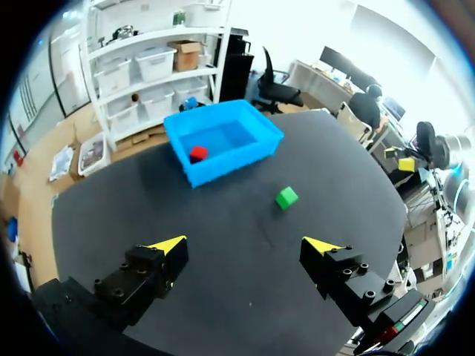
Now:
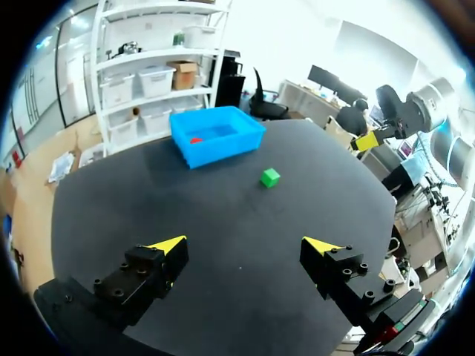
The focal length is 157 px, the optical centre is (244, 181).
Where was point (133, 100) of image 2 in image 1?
[132, 86]
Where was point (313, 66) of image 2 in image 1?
[326, 47]
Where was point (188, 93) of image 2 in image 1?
[191, 75]
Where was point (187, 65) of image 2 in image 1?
[189, 45]
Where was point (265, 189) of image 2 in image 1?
[280, 212]
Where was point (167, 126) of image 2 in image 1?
[170, 110]
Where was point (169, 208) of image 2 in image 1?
hidden
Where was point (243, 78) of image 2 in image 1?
[251, 57]
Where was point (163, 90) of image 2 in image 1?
[164, 72]
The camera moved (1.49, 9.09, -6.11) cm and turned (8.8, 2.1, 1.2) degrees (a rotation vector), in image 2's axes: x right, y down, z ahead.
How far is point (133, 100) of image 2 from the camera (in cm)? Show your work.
Same point in image 1: (132, 86)
Lens distortion: too large to triangulate
Depth ≈ 91.7 cm
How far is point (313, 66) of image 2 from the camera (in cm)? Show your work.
Same point in image 1: (326, 47)
Lens distortion: too large to triangulate
Depth ≈ 221.7 cm
